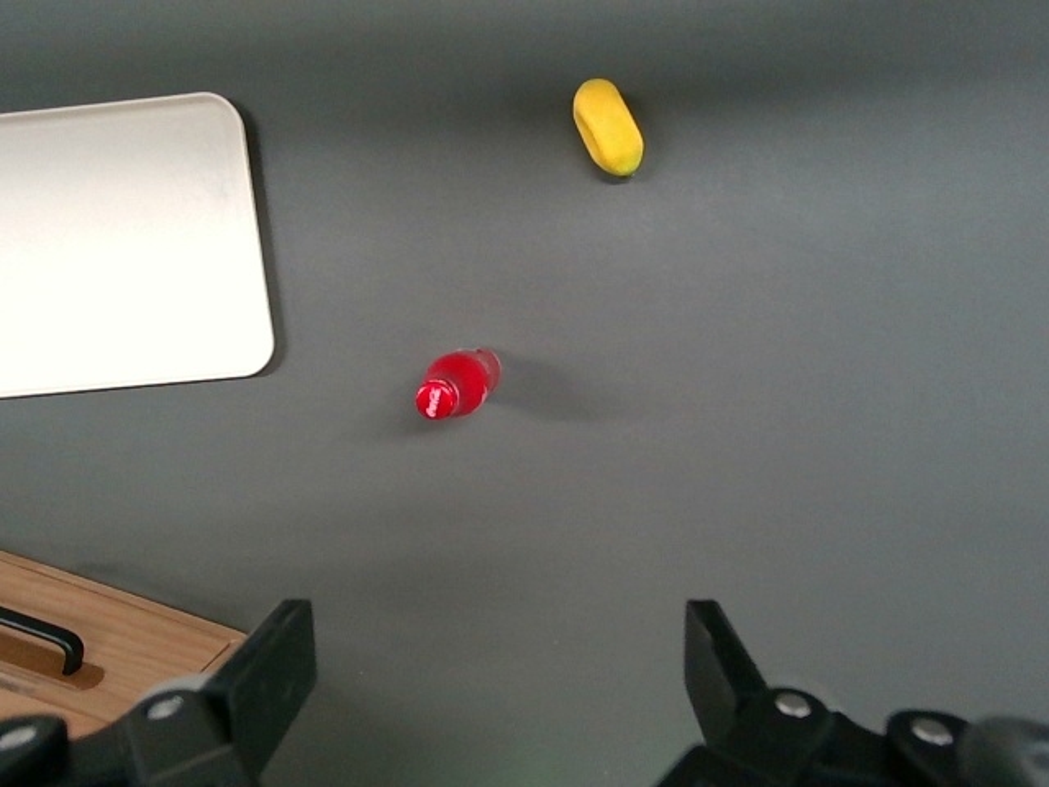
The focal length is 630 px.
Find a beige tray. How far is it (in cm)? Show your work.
Pixel: (123, 245)
Edge pixels: (115, 102), (139, 386)
Apparent size = √((139 - 115)² + (386 - 102)²) = 285 px
Real size ≈ 27.2 cm
Depth = focal length · real size / apparent size = 630 · 27.2 / 285 = 60.1 cm
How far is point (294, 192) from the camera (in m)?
0.602
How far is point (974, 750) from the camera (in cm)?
8.5
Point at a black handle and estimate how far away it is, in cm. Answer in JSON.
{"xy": [49, 633], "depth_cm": 55.0}
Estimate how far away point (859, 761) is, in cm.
9.1
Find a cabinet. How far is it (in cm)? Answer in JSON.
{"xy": [117, 656], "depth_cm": 58.4}
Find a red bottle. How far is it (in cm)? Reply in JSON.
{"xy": [454, 386], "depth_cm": 42.4}
